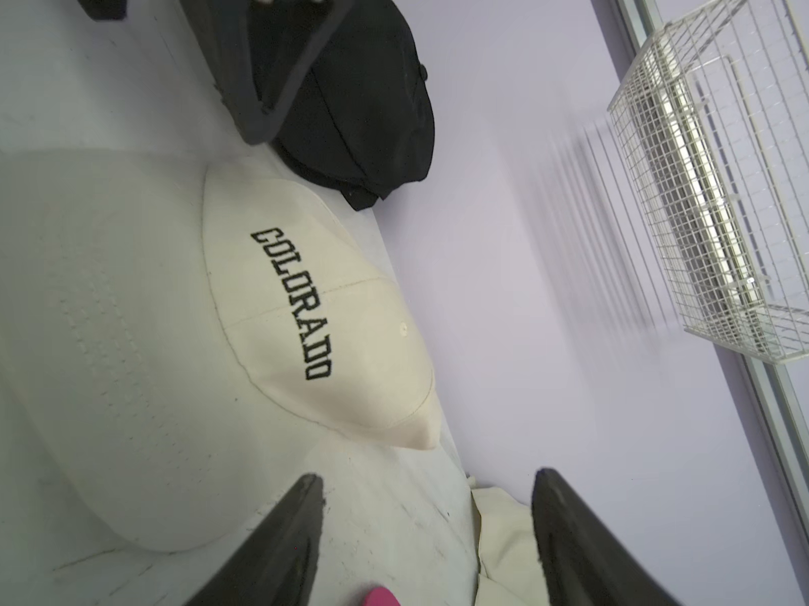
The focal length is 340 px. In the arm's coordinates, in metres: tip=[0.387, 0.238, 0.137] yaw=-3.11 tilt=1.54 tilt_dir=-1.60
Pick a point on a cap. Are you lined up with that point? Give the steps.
Cap: pixel (194, 320)
Where the gripper would land, going straight down: (130, 577)
Gap right in the image ≈ -0.046 m (as if seen from straight overhead; perspective puts the point's pixel right of the landing spot)
Gap up in the image ≈ 0.090 m
Image right, in the arm's axes = (cos(yaw), sin(yaw)) = (cos(-3.11), sin(-3.11)) = (-1.000, -0.032)
Image up, in the arm's axes = (-sin(yaw), cos(yaw)) = (0.032, -1.000)
Move = gap right × image right + gap up × image up = -0.046 × (-1.000, -0.032) + 0.090 × (0.032, -1.000) = (0.049, -0.089) m
Target = tip + move = (0.387, 0.238) + (0.049, -0.089) = (0.436, 0.149) m
Length of the move = √(0.049² + (-0.089)²) = 0.102 m
Lined up (within 0.02 m)? 0.102 ≥ 0.02, so no
